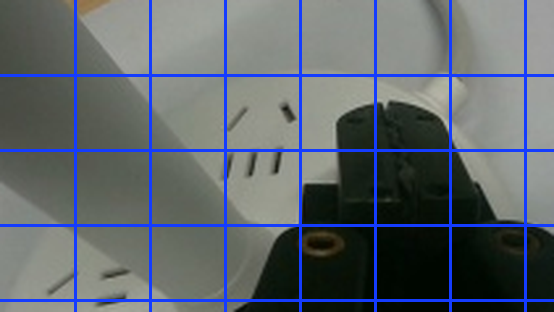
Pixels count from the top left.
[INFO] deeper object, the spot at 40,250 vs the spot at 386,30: the spot at 386,30
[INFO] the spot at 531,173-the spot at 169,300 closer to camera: the spot at 169,300
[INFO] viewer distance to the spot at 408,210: 8 cm
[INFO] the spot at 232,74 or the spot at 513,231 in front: the spot at 513,231
